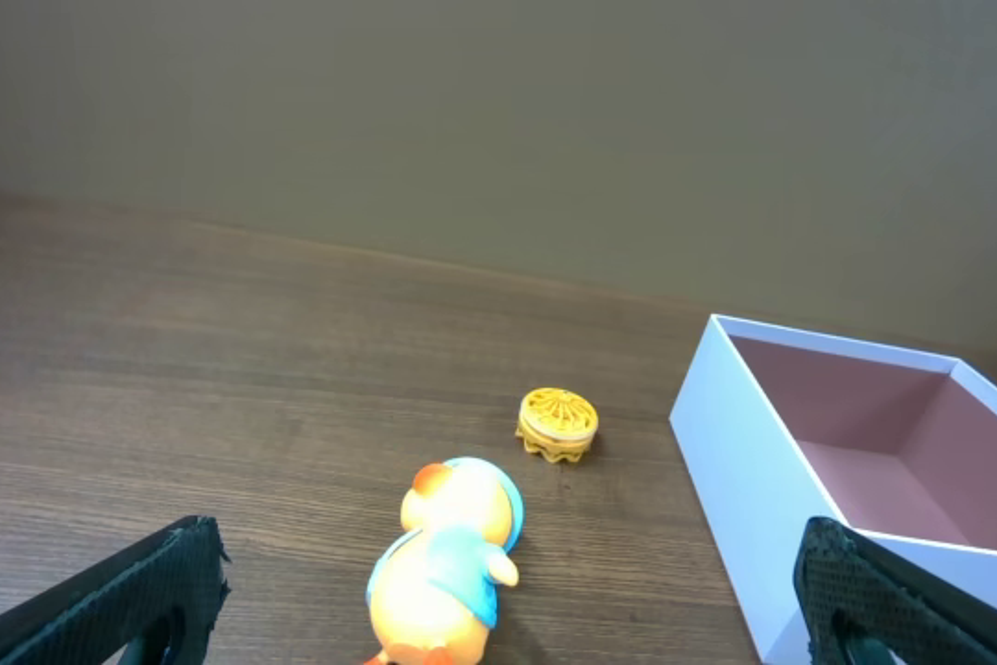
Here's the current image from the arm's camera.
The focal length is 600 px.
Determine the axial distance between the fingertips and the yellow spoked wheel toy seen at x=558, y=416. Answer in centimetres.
25.1cm or so.

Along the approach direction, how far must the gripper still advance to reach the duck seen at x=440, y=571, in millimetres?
Something like 99mm.

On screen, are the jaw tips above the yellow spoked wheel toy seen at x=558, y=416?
No.

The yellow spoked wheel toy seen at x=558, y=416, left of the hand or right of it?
Hmm, right.

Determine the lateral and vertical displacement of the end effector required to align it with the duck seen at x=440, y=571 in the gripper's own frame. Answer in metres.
It's 0.027m to the left and 0.115m down in the gripper's frame.

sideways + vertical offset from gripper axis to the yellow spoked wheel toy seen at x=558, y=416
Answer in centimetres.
You'd move 3.0cm to the right and 14.4cm down.

